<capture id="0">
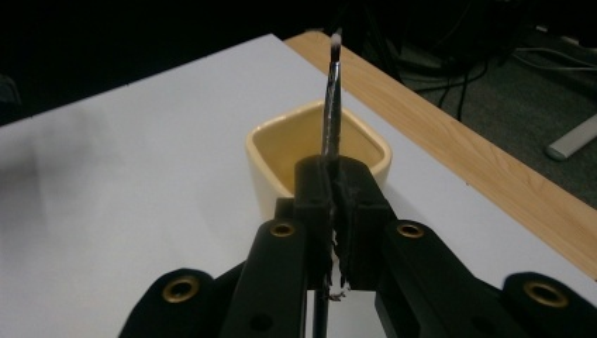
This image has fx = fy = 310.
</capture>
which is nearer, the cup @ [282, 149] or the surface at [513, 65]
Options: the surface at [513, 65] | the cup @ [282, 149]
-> the cup @ [282, 149]
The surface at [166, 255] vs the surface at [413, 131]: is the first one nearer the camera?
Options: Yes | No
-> Yes
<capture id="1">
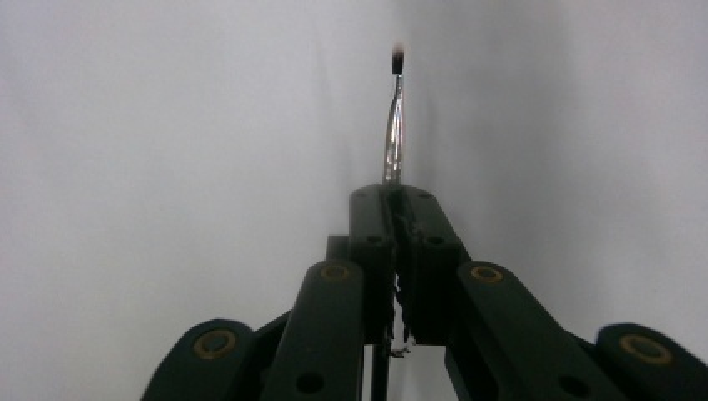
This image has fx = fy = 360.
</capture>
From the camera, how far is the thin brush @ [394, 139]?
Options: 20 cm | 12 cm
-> 12 cm
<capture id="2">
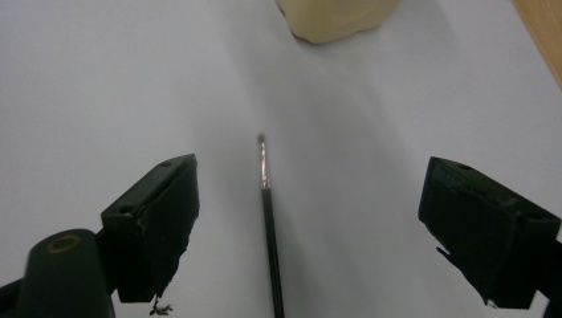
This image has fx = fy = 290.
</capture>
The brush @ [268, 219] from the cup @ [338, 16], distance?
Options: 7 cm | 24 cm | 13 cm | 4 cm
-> 13 cm
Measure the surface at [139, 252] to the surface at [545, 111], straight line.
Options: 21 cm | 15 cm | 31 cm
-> 31 cm
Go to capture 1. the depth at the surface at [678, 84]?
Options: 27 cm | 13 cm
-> 13 cm
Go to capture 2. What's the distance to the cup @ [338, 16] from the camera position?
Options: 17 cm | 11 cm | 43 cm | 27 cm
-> 17 cm
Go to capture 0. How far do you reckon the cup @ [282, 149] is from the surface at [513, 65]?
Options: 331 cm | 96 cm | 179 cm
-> 179 cm
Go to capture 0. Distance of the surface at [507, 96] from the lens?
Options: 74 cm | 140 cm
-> 140 cm
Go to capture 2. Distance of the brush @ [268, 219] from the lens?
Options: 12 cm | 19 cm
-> 19 cm
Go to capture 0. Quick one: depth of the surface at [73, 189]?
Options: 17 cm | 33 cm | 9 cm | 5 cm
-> 33 cm
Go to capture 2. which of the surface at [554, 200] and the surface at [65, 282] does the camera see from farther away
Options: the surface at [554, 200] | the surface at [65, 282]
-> the surface at [554, 200]
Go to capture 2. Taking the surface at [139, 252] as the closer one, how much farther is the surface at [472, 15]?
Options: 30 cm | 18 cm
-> 18 cm
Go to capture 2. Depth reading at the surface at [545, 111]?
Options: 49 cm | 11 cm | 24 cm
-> 24 cm
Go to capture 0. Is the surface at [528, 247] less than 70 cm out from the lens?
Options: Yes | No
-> Yes
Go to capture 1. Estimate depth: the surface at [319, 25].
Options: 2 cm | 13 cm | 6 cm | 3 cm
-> 13 cm
